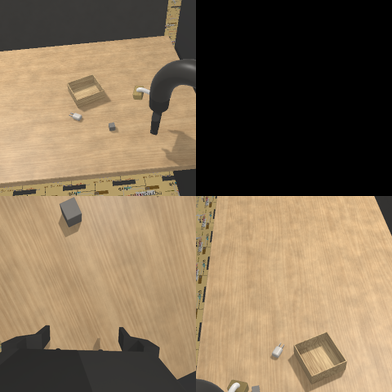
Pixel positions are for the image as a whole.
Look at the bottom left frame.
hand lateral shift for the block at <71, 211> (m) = left by 0.02
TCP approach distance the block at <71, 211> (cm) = 4
